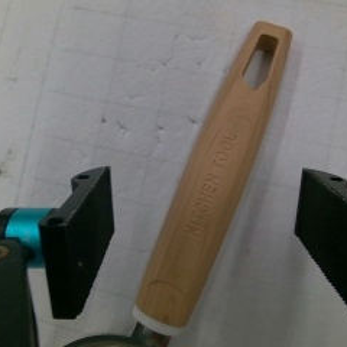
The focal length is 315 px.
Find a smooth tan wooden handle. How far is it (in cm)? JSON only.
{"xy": [216, 195], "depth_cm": 11.2}
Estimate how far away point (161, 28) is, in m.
0.14
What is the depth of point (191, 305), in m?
0.11
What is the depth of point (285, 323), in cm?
12.5
